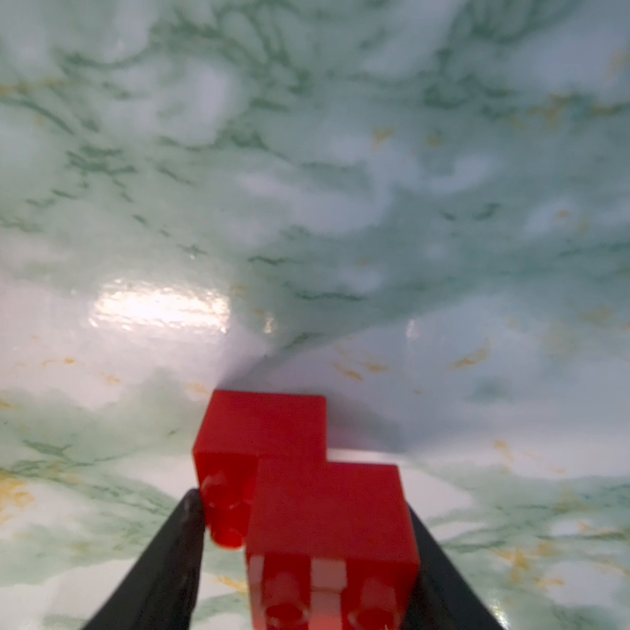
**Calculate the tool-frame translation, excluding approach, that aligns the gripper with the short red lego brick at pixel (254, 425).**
1 centimeter left, 3 centimeters up.

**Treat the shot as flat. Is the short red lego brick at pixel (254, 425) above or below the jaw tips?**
In the shot, the short red lego brick at pixel (254, 425) is above the jaw tips.

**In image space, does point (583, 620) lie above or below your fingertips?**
In the picture, point (583, 620) is below the fingertips.

